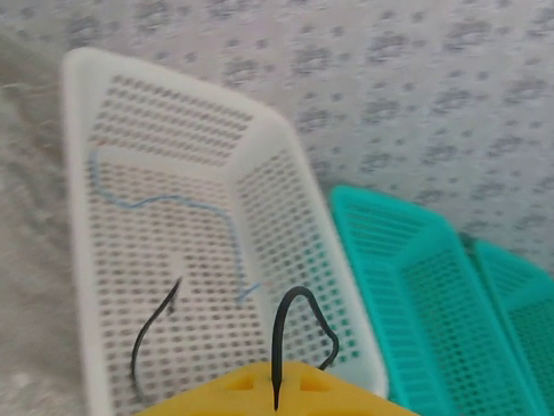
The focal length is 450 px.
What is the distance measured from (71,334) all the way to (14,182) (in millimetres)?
149

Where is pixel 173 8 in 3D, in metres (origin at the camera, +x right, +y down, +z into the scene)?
(-0.113, -0.218, 0.491)

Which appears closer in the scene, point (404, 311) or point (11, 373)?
point (11, 373)

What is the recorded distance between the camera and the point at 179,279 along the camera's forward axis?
439 millimetres

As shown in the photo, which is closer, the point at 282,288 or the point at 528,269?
the point at 282,288

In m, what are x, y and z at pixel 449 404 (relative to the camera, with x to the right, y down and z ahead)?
(0.231, 0.262, 0.591)

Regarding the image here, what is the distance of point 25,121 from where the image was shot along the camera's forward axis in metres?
0.438

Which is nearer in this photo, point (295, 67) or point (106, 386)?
point (106, 386)

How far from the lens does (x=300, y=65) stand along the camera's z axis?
53.7 cm

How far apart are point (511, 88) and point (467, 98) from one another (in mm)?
50

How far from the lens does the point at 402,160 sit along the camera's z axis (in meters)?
0.639

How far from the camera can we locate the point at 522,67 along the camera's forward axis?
53.1 centimetres

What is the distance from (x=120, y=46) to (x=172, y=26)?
7.0 cm

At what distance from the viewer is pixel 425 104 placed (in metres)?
0.571

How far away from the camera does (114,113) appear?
442mm

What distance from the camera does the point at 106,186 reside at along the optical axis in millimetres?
448

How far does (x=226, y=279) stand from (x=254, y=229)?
0.076 meters

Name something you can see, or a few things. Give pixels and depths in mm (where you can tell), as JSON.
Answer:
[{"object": "blue cable", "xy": [184, 201]}, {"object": "white basket", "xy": [81, 174], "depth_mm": 317}, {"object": "black cable", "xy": [279, 328]}]
